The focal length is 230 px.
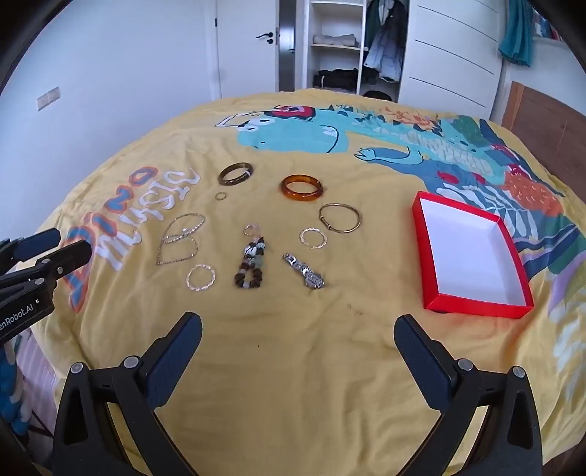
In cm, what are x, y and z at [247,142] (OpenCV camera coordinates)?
(-12.8, -27.1, 51.4)

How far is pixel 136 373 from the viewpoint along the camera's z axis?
0.172 ft

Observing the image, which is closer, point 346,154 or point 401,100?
point 346,154

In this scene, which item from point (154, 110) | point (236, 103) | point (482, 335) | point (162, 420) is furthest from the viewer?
point (154, 110)

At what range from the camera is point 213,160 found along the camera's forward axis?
1.456 ft

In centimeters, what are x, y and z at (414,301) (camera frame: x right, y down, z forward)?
(14.8, 6.6, 25.7)

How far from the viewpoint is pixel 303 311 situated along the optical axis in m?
0.239

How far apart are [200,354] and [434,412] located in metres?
0.252

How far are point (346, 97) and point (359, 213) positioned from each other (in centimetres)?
95.3

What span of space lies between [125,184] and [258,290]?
386 mm

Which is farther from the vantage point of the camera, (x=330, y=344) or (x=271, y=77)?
(x=271, y=77)

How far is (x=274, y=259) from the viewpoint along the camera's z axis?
0.287 meters

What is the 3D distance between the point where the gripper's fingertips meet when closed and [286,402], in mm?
111

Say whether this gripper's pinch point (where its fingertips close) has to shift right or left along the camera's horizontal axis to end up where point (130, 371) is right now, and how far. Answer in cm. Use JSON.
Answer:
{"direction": "left", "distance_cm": 5.7}

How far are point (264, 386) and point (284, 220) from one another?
0.763 ft

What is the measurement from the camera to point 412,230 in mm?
344

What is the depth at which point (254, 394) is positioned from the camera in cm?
17.3

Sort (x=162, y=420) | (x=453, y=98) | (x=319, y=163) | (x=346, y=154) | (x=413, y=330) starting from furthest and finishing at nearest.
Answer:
(x=453, y=98), (x=346, y=154), (x=319, y=163), (x=162, y=420), (x=413, y=330)

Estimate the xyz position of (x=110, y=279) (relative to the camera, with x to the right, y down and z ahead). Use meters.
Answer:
(-0.251, 0.039, 0.223)

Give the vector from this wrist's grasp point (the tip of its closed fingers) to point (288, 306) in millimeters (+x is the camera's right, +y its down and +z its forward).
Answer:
(-11, 25, 114)

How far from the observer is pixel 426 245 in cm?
28.6

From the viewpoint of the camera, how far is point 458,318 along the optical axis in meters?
0.241

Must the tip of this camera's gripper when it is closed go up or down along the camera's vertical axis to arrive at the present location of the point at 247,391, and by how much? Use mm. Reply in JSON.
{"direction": "down", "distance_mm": 93}

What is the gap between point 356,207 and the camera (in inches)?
14.66

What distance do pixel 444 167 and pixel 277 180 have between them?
0.518m

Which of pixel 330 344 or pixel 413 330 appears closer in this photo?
pixel 413 330

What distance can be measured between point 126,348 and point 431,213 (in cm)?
50.8
